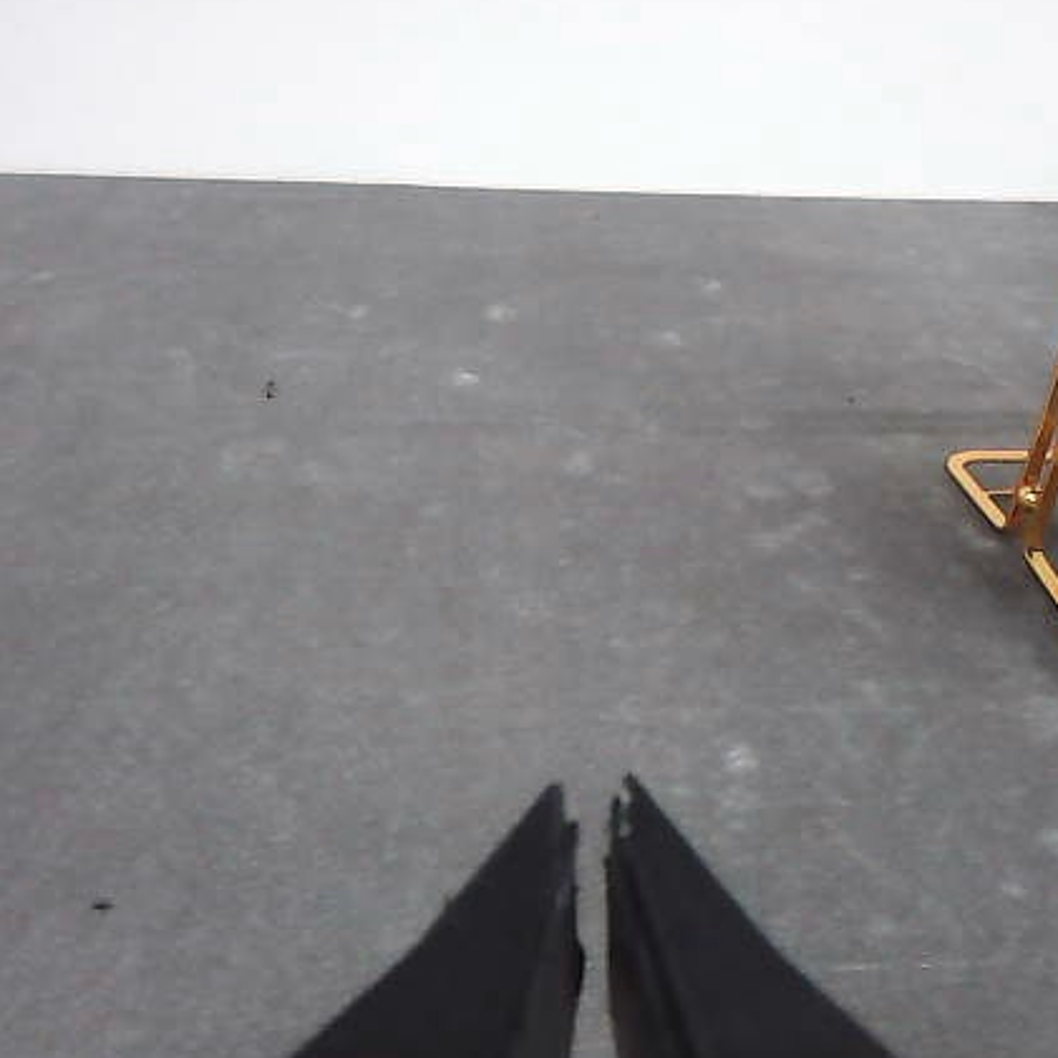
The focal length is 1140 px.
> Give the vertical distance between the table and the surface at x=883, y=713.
0mm
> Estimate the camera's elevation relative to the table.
205mm
